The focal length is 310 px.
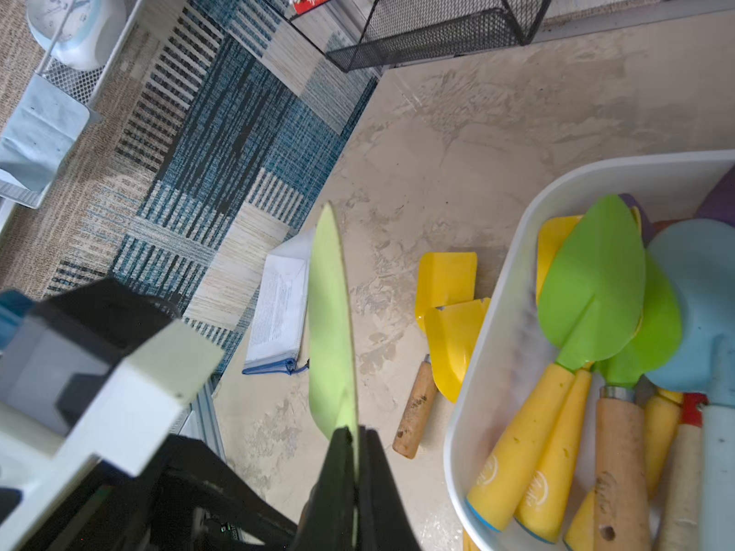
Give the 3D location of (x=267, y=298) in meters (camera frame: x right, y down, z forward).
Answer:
(-0.197, 0.042, 0.598)

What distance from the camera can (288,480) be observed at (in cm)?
40.8

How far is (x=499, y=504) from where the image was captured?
19.2 cm

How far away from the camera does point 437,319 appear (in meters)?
0.31

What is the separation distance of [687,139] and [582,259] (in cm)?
13.0

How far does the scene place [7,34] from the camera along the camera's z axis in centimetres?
36.4

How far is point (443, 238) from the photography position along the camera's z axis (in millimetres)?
368

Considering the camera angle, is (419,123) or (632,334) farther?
(419,123)

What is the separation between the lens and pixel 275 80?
0.55 m

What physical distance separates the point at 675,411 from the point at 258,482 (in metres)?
0.47

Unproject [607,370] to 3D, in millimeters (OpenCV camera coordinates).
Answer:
(152, 56, 204)

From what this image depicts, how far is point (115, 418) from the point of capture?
3.39 inches

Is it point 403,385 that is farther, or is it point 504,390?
point 403,385

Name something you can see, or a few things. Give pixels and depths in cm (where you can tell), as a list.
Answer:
- box wall (491, 309): 23.1 cm
- blade (333, 324)

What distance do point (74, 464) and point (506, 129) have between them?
1.379 ft

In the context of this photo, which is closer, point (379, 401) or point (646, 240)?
point (646, 240)

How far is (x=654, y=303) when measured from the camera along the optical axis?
0.635 feet

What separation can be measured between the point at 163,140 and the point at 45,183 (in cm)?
18.7
